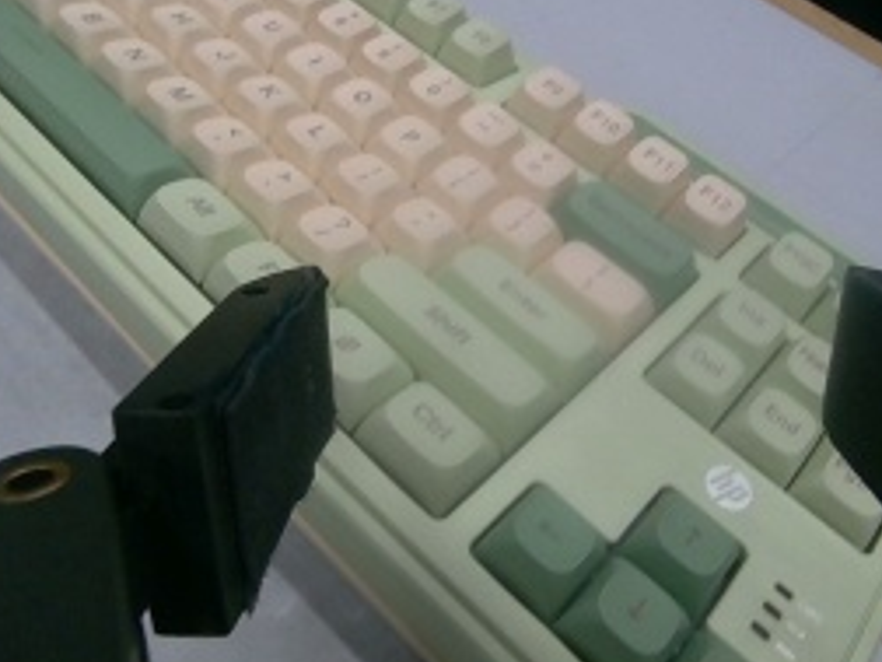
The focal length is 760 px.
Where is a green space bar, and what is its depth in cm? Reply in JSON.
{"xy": [117, 148], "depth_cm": 16.9}
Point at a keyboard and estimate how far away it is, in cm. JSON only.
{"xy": [236, 106], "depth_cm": 19.2}
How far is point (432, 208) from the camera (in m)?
0.180
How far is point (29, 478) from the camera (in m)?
0.066
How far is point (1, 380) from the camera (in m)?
0.155
